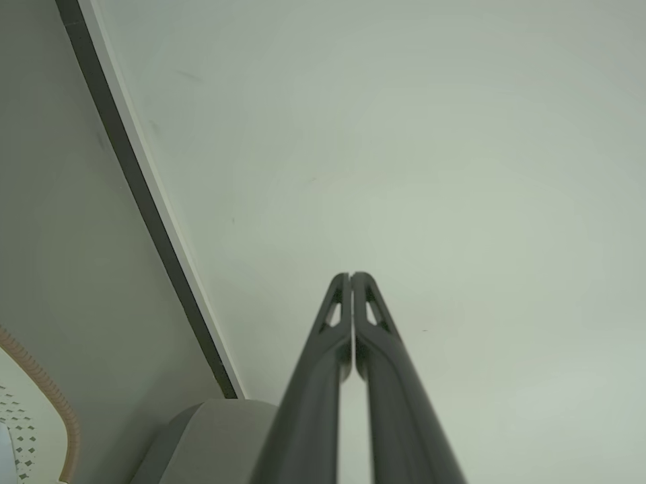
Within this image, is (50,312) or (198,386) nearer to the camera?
(50,312)

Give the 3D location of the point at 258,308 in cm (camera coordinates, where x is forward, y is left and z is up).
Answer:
(82.0, 15.8, -16.6)

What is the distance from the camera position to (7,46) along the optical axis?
48.2 cm

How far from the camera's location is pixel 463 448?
977 mm

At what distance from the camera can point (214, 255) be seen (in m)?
0.763

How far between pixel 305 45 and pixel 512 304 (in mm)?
685

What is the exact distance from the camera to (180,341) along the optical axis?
82.4 centimetres

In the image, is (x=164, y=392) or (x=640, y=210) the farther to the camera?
(x=164, y=392)

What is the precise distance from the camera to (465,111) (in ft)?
1.846

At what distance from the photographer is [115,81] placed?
605 mm

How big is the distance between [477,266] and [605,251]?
0.266m

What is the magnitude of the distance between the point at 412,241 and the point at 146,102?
0.578 metres

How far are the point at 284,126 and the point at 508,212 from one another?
1.528 ft

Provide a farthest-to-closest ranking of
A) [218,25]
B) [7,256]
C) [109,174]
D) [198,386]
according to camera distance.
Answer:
[198,386] → [109,174] → [218,25] → [7,256]

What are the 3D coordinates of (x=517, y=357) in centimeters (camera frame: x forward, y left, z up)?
(79.5, -50.3, -30.1)

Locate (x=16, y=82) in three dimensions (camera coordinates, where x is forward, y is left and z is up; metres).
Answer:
(0.495, 0.454, 0.238)

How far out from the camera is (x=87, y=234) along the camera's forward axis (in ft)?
1.962

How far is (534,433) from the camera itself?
917 millimetres

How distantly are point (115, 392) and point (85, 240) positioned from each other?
0.289m

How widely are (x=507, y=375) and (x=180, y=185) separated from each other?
3.047 feet

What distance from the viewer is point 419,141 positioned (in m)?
0.595

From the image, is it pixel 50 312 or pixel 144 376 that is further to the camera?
pixel 144 376

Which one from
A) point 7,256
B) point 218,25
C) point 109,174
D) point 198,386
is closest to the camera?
point 7,256
